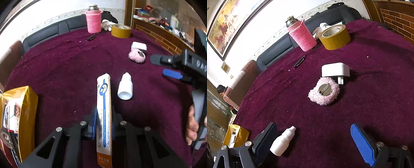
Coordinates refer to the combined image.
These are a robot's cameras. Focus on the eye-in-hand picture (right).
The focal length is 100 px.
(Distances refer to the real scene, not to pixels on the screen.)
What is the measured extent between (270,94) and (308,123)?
0.241 meters

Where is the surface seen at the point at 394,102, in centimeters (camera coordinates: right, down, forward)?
(12.2, 2.2, 10.4)

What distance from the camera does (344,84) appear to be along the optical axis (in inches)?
7.20

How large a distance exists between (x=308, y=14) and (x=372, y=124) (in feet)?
5.354

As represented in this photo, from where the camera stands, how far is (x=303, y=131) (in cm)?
16.1

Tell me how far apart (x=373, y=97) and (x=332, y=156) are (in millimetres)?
108

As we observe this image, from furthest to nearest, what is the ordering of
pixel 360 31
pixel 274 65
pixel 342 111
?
pixel 274 65 > pixel 360 31 > pixel 342 111

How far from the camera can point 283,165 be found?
12.7cm

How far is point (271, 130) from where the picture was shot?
91 millimetres

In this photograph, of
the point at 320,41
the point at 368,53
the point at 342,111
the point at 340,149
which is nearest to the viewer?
the point at 340,149

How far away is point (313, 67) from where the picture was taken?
300mm

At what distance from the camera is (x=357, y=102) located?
0.142 meters

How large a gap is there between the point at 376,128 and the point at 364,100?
0.050 meters

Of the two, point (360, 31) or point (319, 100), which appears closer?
point (319, 100)

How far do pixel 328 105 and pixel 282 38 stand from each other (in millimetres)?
1506

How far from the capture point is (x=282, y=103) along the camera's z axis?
0.261m

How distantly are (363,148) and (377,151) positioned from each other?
1.6 cm

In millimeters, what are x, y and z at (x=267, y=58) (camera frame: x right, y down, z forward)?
(-702, -443, 1491)

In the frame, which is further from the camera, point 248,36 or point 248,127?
point 248,36

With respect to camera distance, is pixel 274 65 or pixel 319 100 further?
pixel 274 65

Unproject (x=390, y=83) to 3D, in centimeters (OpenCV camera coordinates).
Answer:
(13.4, -0.6, 12.5)

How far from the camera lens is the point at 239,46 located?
1.528 metres

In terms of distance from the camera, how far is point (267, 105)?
0.308 m
